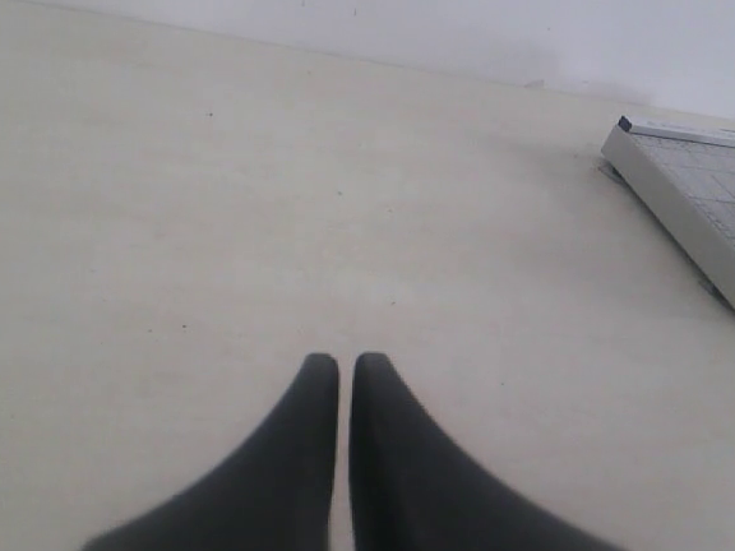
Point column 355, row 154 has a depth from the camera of 19.8 inches.
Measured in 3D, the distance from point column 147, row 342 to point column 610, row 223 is 14.9 inches.
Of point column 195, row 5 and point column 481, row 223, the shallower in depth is point column 481, row 223.
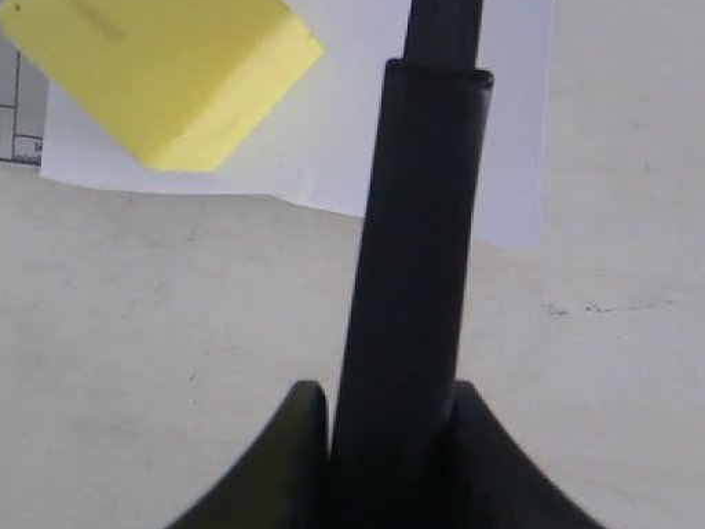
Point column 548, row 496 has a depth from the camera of 3.1 inches.
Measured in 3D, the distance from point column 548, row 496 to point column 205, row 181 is 7.7 inches.
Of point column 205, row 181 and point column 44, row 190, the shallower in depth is point column 205, row 181.
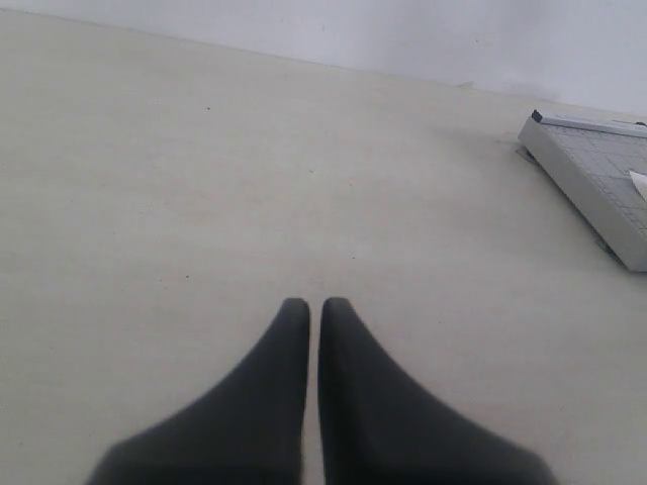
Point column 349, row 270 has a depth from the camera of 14.6 inches.
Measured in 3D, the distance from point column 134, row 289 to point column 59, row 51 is 13.6 inches.
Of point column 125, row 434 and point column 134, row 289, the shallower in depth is point column 125, row 434.
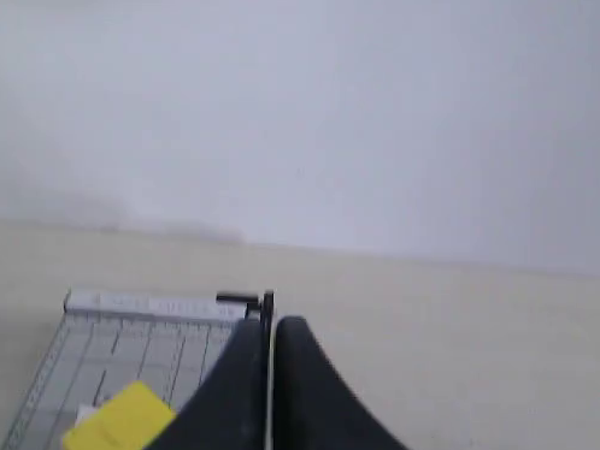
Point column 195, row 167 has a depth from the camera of 24.7 inches.
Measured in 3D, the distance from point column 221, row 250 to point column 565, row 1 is 16.3 inches.
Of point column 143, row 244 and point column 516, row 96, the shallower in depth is point column 516, row 96.
